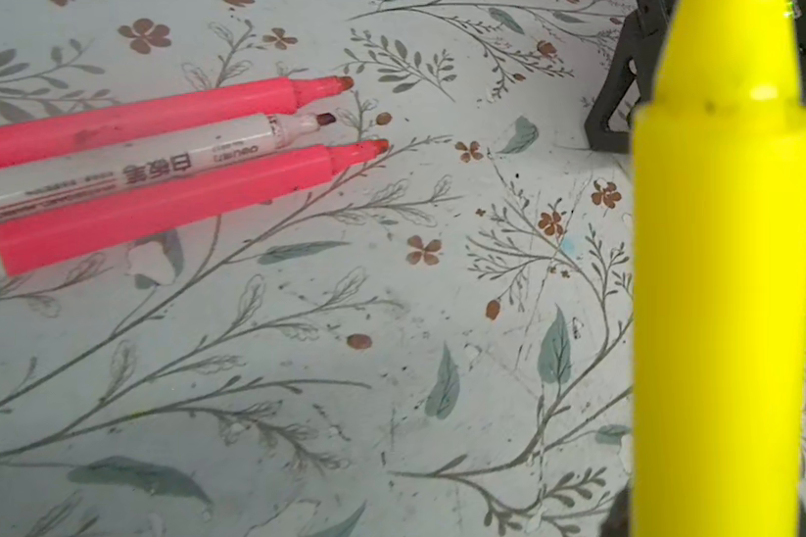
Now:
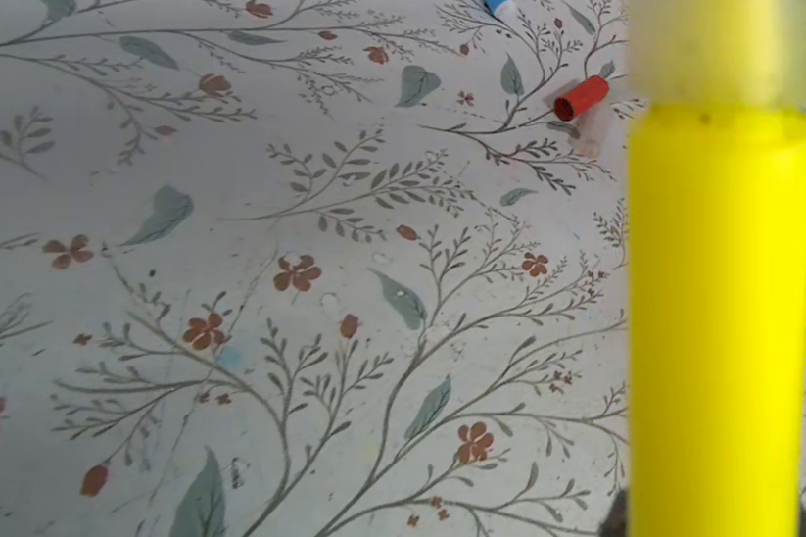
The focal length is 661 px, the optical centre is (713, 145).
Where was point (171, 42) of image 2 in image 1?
[518, 14]
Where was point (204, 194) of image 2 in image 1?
[544, 126]
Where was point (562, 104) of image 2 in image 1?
hidden
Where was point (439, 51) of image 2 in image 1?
hidden
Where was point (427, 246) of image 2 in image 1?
hidden
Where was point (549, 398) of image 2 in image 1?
hidden
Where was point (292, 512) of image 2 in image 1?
[613, 365]
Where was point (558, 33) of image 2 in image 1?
hidden
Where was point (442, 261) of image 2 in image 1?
hidden
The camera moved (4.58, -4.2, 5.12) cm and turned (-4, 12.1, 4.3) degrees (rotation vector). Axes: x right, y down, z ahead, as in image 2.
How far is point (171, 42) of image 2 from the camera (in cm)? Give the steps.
Match in image 1: (518, 14)
Lens distortion: small
Corrected for the turn = (518, 14) rotated by (4, -12.1, -4.3) degrees = (336, -27)
Disparity in x = 336 - 171 = 165 px
Pixels from centre = 336 - 713 = -377 px
Depth = (focal length * move right - pixels from centre * move ahead) / disparity = (661 * 4.58 - (-377) * 5.12) / 165 = (3027.38 - (-1930.24)) / 165 = 4957.62 / 165 = 30.0 cm
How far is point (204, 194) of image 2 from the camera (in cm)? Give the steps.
Match in image 1: (544, 126)
Lens distortion: small
Corrected for the turn = (544, 126) rotated by (4, -12.1, -4.3) degrees = (380, 95)
Disparity in x = 380 - 204 = 176 px
Pixels from centre = 380 - 713 = -333 px
Depth = (focal length * move right - pixels from centre * move ahead) / disparity = (661 * 4.58 - (-333) * 5.12) / 176 = (3027.38 - (-1704.96)) / 176 = 4732.34 / 176 = 26.9 cm
